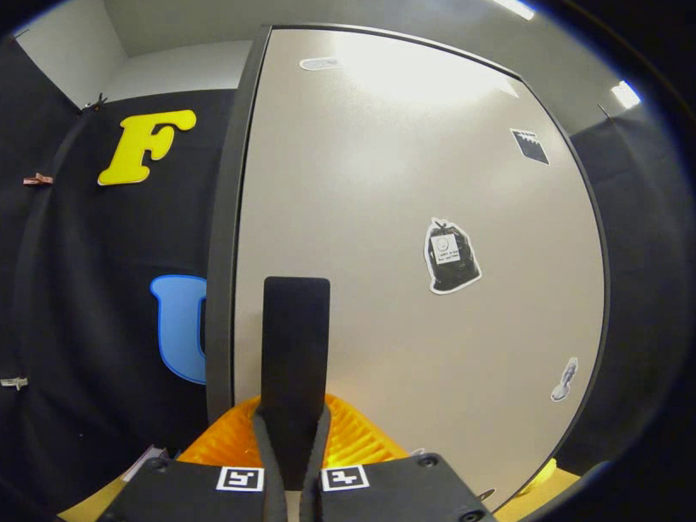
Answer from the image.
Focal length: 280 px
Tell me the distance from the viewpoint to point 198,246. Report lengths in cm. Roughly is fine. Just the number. 62
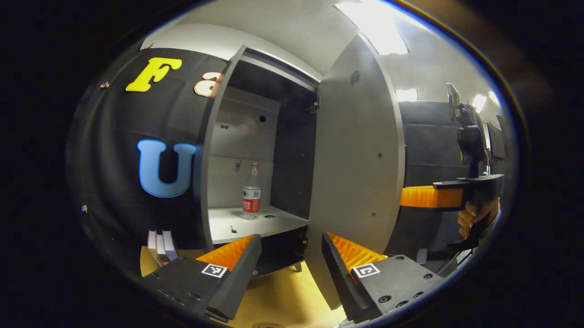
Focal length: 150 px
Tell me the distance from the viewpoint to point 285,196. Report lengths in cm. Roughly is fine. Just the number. 67
